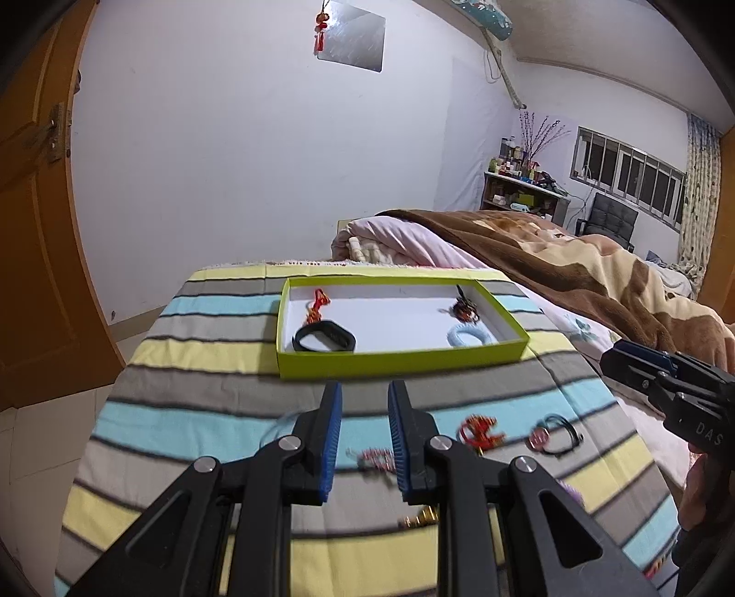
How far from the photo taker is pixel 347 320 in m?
0.347

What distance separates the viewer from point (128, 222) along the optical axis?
801 millimetres

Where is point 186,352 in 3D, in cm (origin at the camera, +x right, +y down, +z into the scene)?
(-19.5, 4.0, 26.7)

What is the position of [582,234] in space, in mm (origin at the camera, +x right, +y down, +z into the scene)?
(1795, -663, 1730)

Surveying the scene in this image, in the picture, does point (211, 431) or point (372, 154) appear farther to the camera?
point (372, 154)

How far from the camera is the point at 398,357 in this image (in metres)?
0.260

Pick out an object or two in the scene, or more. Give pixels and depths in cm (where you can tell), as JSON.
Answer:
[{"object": "black band", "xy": [324, 343]}, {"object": "dark beaded charm", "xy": [465, 309], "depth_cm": 36.9}, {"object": "lime-green tray", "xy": [400, 357], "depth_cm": 26.1}, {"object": "red knot charm", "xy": [318, 303], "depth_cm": 35.8}, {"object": "pink-bead black cord", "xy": [554, 434]}, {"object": "light-blue coil tie", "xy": [471, 336]}]

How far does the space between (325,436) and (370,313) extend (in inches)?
11.25

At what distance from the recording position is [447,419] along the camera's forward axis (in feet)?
0.767

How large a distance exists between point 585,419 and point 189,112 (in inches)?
55.10

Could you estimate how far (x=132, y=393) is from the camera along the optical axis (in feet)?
0.668

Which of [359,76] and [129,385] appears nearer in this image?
[129,385]

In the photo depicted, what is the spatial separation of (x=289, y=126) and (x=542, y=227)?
1379 mm

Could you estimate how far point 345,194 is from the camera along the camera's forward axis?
1413mm

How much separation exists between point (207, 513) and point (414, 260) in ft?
2.230

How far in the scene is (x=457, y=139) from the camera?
5.564 feet

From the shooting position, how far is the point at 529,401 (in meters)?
0.252

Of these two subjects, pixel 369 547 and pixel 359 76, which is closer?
pixel 369 547
